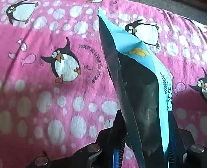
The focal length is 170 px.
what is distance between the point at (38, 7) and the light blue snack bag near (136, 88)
233 millimeters
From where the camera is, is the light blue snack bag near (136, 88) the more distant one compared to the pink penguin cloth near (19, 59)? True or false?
false
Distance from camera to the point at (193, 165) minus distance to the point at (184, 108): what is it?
-130 millimeters
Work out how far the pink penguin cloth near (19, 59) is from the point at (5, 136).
93 millimeters
